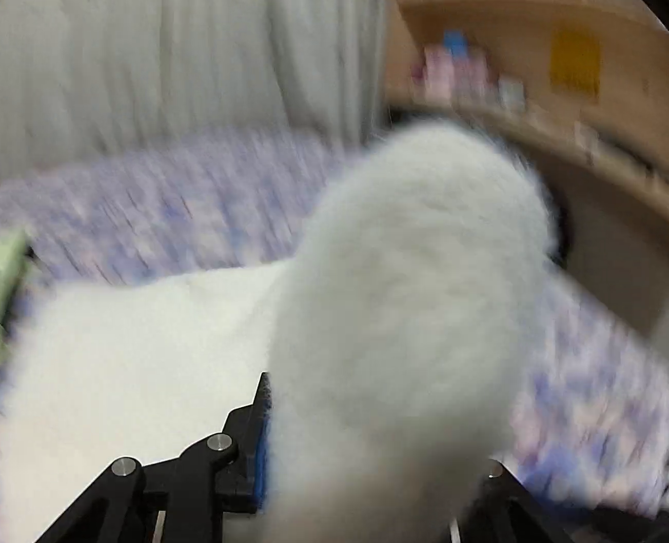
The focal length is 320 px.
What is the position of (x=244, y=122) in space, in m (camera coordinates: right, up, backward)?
(-0.353, 0.628, -1.179)

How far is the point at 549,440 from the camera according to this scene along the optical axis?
199 mm

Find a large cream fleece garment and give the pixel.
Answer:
[140,357]

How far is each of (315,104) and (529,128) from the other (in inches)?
30.65

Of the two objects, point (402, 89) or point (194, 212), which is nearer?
point (194, 212)

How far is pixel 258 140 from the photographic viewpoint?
95.5 centimetres

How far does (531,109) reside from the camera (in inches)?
31.03

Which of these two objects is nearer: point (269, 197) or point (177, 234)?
point (177, 234)

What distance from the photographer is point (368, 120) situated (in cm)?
127.1

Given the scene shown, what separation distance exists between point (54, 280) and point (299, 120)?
1.141 metres

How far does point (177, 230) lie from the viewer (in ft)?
1.422

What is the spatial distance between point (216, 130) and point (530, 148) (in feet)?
3.713

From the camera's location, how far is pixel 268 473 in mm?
67

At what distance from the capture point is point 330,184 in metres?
0.654

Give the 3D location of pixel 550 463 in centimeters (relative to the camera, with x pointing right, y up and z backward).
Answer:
(18.4, -14.7, -17.8)

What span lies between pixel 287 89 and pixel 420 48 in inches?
22.63

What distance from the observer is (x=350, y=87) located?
1115mm

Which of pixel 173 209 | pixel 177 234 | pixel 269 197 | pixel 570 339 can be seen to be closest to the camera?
pixel 570 339
